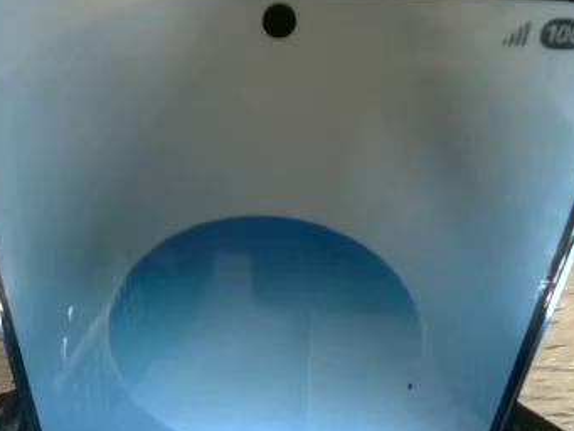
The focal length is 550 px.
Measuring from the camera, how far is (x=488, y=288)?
0.07 meters

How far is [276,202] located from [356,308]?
19 millimetres

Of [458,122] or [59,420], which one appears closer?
[458,122]

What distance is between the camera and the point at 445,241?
68 millimetres

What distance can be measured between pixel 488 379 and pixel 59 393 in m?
0.06

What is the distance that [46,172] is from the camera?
64mm

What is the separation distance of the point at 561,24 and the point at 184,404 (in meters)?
0.07

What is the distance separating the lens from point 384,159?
63mm

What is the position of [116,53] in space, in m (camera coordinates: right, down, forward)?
(-0.018, -0.017, 0.058)

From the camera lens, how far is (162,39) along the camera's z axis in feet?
0.19

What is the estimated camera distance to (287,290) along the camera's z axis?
7.2 cm

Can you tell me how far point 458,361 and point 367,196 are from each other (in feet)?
0.10

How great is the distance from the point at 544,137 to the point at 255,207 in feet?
0.11

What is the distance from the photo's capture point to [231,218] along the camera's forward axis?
0.07 meters

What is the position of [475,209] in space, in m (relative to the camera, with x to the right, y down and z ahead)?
(0.023, -0.001, 0.066)

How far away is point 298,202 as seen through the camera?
6.6 centimetres

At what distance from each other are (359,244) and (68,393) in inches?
1.90

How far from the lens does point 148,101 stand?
6.0 centimetres

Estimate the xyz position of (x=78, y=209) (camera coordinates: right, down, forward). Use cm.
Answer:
(-2.6, -0.1, 6.6)
